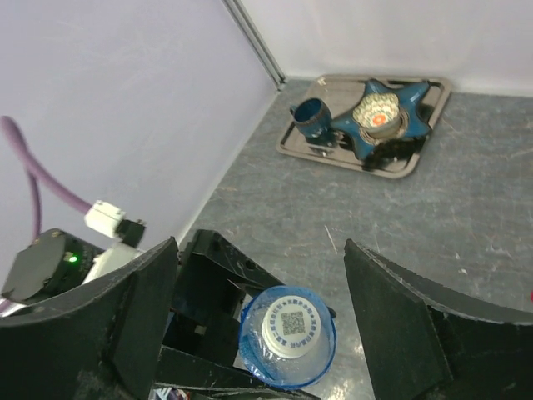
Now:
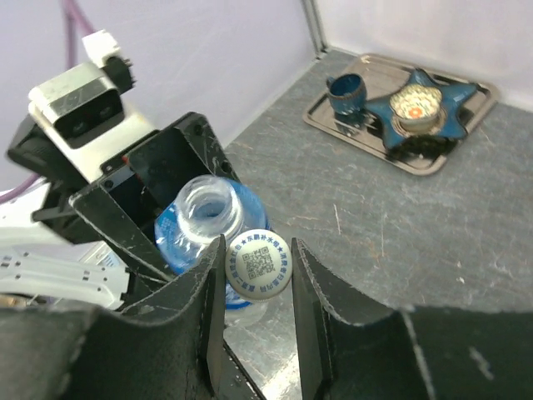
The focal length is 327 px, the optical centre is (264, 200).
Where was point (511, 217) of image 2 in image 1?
[494, 197]
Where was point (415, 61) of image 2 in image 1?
[367, 72]
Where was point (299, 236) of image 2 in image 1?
[298, 265]
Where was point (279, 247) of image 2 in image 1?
moved
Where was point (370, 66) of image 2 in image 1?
[327, 86]
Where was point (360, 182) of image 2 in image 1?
[344, 198]
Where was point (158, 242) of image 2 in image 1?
moved
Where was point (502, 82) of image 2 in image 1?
[451, 73]
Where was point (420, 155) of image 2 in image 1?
[395, 158]
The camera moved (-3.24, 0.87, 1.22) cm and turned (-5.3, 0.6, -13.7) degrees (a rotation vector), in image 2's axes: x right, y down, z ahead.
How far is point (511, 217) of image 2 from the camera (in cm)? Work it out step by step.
Match in image 1: (494, 197)
Lens distortion: small
Corrected for the turn = (494, 197) rotated by (5.3, -0.6, 13.7) degrees = (486, 221)
Shift in x = 486 - 511 = -25 px
Pixels from centre = 486 - 264 = 222 px
Depth = (focal length * move right - pixels from centre * move ahead) / shift = (327 * (-3.24) - 222 * 1.22) / (-25) = (-1059.48 - 270.84) / (-25) = -1330.32 / (-25) = 53.2 cm
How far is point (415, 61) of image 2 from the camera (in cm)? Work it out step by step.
Match in image 1: (367, 72)
Lens distortion: small
Corrected for the turn = (367, 72) rotated by (5.3, -0.6, 13.7) degrees = (399, 66)
Shift in x = 399 - 415 = -16 px
Pixels from centre = 399 - 264 = 135 px
Depth = (focal length * move right - pixels from centre * move ahead) / shift = (327 * (-3.24) - 135 * 1.22) / (-16) = (-1059.48 - 164.7) / (-16) = -1224.18 / (-16) = 76.5 cm
